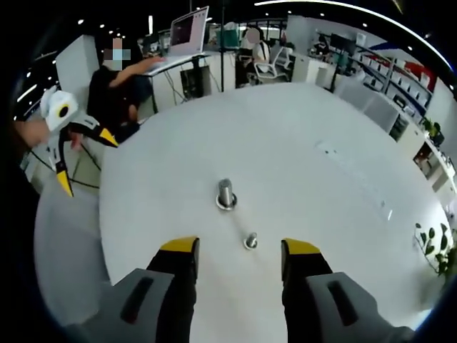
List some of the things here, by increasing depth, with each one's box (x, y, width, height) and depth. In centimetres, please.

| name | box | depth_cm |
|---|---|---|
| silver metal bolt | [243, 232, 15, 18] | 20.5 |
| silver metal bolt | [216, 179, 21, 32] | 23.4 |
| white desk | [100, 83, 347, 260] | 31.2 |
| white desk | [146, 51, 89, 60] | 151.2 |
| white office chair | [254, 46, 33, 37] | 183.3 |
| white desk | [291, 52, 45, 36] | 209.6 |
| white cabinet | [292, 54, 18, 28] | 226.4 |
| white office chair | [276, 47, 15, 23] | 232.7 |

